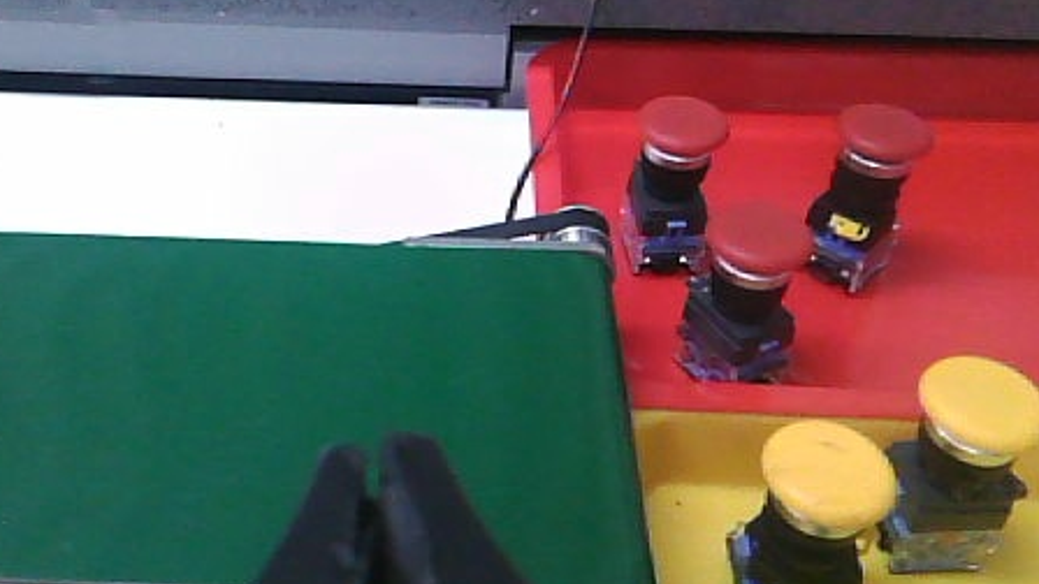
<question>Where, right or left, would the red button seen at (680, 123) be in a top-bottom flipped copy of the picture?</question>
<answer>Right</answer>
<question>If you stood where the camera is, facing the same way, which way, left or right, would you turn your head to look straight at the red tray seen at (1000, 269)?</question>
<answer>Right</answer>
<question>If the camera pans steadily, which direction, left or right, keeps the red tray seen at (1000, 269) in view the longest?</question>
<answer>Right</answer>
